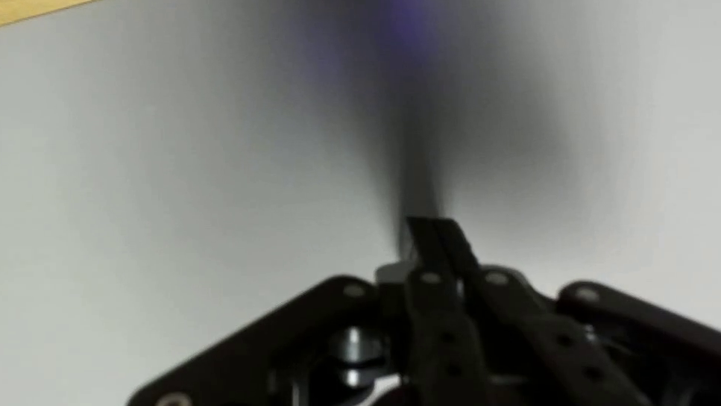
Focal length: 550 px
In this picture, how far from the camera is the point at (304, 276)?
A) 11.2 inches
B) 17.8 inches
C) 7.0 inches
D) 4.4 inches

C

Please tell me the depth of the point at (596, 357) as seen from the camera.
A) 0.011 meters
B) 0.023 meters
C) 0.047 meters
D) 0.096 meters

D

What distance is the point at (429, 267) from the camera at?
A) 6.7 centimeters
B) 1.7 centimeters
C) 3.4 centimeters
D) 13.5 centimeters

D

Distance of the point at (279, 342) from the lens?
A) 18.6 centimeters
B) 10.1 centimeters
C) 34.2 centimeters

B

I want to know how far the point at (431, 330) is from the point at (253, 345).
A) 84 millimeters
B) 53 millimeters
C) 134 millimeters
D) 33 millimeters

D

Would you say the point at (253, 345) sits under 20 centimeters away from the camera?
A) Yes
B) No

A

